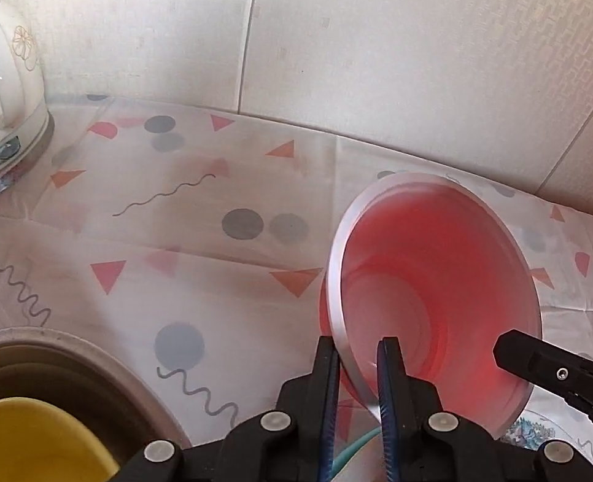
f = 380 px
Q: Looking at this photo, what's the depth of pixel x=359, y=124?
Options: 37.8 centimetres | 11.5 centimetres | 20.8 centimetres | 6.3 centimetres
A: 37.8 centimetres
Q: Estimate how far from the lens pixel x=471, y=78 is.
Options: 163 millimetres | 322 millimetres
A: 322 millimetres
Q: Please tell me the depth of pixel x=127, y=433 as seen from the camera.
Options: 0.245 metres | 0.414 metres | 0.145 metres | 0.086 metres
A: 0.145 metres
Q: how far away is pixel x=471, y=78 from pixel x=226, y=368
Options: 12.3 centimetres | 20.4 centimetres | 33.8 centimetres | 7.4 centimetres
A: 33.8 centimetres
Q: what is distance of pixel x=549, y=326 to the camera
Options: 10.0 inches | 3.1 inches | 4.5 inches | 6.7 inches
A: 10.0 inches
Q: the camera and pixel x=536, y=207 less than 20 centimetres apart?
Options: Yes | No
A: No
